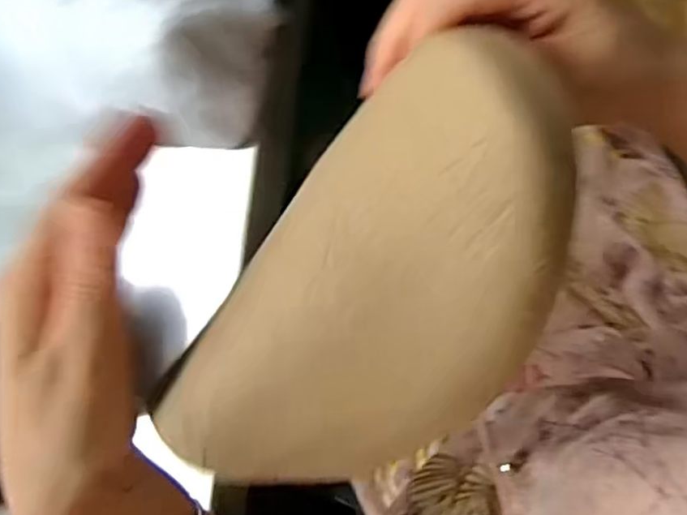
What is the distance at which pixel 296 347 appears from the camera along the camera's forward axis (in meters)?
0.238

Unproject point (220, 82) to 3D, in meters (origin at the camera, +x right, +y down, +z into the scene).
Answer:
(-0.074, -0.107, 0.399)

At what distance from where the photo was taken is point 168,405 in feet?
0.814

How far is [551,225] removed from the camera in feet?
0.681

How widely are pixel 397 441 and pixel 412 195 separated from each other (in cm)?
9.7

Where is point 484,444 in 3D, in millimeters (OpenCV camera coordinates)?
(81, 106, 366)

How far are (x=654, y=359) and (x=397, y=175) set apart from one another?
0.309 meters

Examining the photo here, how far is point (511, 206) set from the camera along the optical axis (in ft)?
0.677

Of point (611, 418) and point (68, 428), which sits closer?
point (68, 428)

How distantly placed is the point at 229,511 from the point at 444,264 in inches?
35.81

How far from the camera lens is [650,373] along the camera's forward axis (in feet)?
1.438

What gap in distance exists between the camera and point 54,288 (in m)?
0.230

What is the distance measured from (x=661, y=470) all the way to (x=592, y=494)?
0.121ft

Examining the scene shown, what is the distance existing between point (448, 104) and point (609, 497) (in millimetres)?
183

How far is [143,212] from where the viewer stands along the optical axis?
1.334ft

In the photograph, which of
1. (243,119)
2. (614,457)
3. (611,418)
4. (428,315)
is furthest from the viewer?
(243,119)

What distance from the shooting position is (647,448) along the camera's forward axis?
267 mm

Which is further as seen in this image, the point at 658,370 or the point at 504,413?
the point at 658,370

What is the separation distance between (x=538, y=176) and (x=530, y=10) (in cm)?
6.5

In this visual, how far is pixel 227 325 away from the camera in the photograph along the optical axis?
0.820 ft

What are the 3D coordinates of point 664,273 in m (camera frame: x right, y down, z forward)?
(0.264, 0.014, 0.512)

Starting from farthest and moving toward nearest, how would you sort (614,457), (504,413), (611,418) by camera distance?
(504,413) > (611,418) > (614,457)

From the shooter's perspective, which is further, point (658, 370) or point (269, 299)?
point (658, 370)
